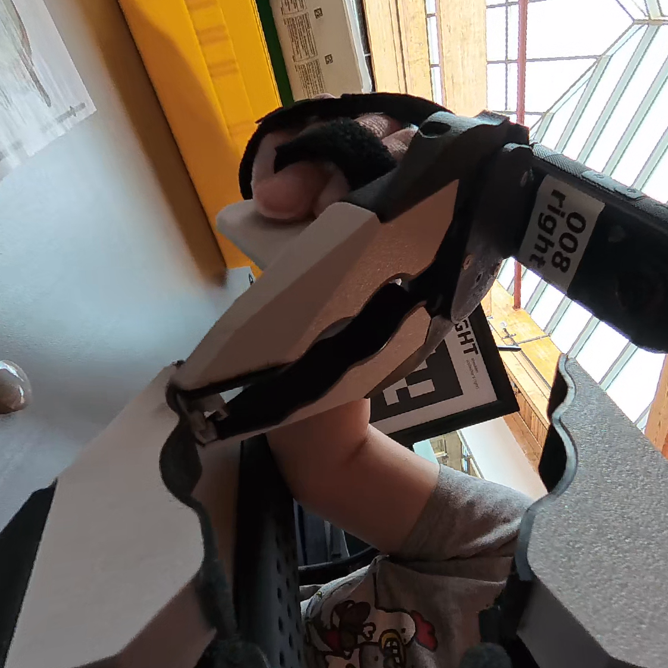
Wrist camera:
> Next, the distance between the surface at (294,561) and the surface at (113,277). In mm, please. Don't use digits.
Two hundred fifty-five millimetres
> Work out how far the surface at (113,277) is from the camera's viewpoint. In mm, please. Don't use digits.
Two hundred sixty-three millimetres
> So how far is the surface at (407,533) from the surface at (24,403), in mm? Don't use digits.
Three hundred sixty-one millimetres
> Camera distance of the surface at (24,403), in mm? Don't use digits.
One hundred fifty-seven millimetres
